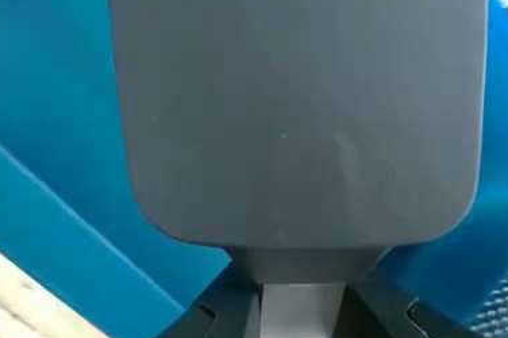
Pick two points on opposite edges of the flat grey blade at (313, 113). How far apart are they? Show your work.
True size: about 5.6 cm
Edge pixels: (120, 113), (481, 113)
Apparent size = 481 - 120 = 361 px
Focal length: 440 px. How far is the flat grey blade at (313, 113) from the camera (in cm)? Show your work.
Distance from the camera = focal length * true size / apparent size = 440 * 5.6 / 361 = 6.8 cm
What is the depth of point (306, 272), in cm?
7.9
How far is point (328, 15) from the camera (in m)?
0.06
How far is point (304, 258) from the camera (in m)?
0.07
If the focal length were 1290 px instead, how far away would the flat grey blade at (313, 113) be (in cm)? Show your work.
Distance from the camera = focal length * true size / apparent size = 1290 * 5.6 / 361 = 20.0 cm
